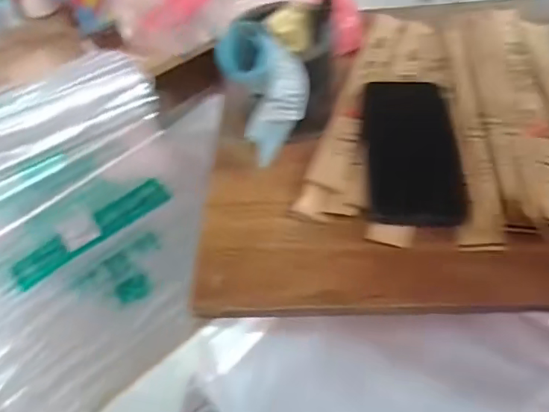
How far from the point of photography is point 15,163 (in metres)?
0.836

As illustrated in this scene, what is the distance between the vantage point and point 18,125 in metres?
0.837

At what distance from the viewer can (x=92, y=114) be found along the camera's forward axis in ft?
2.869

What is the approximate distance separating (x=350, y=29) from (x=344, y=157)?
0.184 meters

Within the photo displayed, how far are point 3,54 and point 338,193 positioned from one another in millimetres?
877

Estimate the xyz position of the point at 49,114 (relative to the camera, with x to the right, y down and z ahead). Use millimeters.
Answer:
(-374, -152, 851)

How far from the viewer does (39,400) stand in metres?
0.648

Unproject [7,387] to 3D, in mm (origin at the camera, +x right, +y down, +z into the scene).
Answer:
(-347, 236, 665)

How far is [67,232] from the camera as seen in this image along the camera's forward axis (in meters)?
0.821

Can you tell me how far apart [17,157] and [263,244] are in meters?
0.603

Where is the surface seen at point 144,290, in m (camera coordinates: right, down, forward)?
(-0.185, 0.120, 0.728)

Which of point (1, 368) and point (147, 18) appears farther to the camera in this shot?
point (147, 18)

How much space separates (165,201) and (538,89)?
574 mm

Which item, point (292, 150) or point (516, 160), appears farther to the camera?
point (292, 150)

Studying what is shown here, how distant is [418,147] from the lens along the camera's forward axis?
21.01 inches

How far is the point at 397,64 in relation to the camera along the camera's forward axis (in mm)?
536

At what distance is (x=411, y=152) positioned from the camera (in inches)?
21.19

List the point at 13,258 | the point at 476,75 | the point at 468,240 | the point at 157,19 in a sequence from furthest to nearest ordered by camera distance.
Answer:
the point at 157,19
the point at 13,258
the point at 476,75
the point at 468,240

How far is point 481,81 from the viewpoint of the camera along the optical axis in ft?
1.569

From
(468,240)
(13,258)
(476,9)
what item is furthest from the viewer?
(13,258)

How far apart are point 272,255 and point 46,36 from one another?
0.982 metres

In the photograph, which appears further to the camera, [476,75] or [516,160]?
[476,75]

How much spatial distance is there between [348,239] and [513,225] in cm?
12.2
